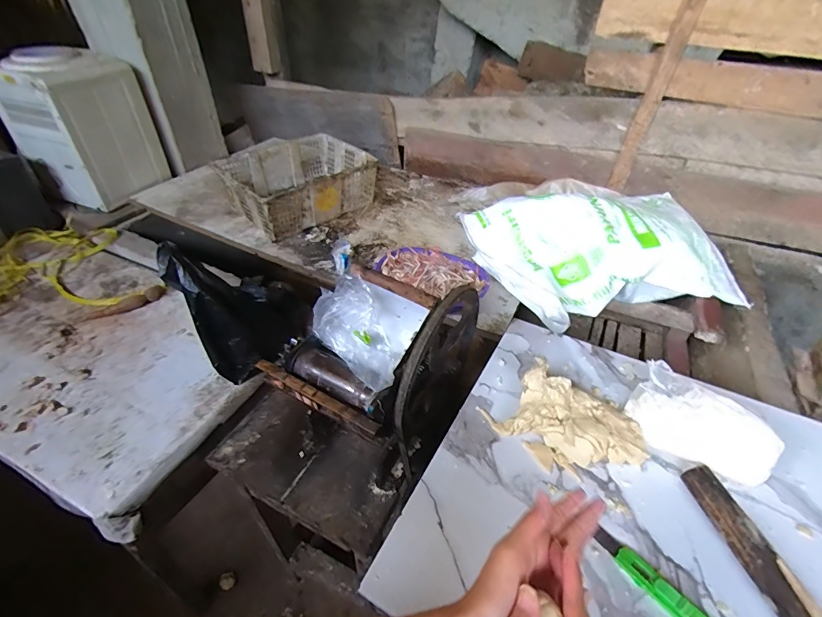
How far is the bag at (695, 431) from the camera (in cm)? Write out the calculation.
Opposite edges: (633, 391), (773, 469)
Actual size ≈ 20.6 cm
Size in pixels = √((773 − 633)² + (469 − 391)²) = 160 px
Focal length ≈ 400 px
Depth = focal length × actual size / size in pixels = 400 × 20.6 / 160 = 51.5 cm
